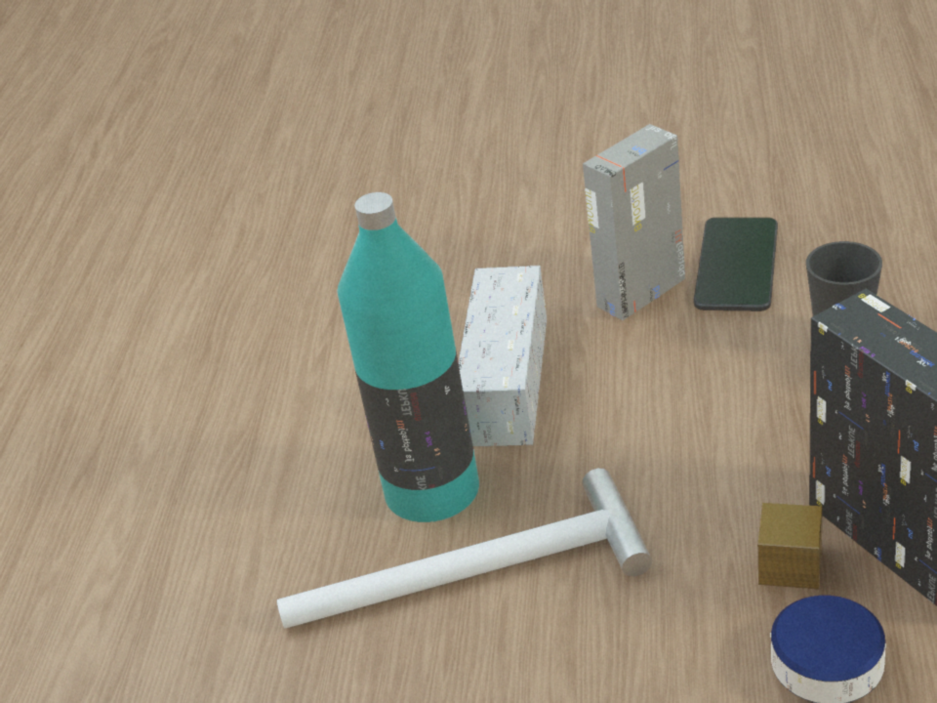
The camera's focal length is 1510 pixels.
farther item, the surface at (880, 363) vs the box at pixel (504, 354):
box at pixel (504, 354)
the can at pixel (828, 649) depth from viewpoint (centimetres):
113
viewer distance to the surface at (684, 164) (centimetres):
176
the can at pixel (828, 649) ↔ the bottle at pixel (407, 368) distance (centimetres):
40
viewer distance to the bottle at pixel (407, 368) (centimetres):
124
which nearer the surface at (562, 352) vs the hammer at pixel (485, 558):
hammer at pixel (485, 558)
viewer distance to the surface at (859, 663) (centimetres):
112
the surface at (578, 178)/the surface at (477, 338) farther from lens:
surface at (578, 178)
